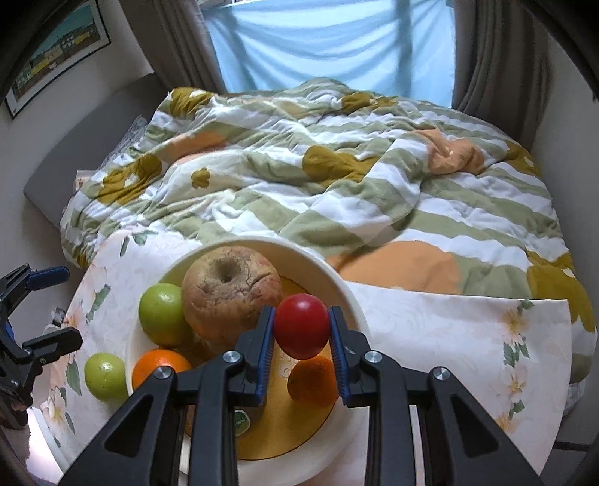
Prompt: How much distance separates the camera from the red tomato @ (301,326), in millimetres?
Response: 100 millimetres.

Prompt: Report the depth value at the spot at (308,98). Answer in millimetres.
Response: 768 millimetres.

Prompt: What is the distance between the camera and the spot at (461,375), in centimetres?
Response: 12.7 centimetres.

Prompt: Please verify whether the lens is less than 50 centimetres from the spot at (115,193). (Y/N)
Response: N.

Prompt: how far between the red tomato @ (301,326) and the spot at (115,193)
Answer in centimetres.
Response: 98.0 centimetres.

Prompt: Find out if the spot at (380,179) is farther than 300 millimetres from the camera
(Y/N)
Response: Y.

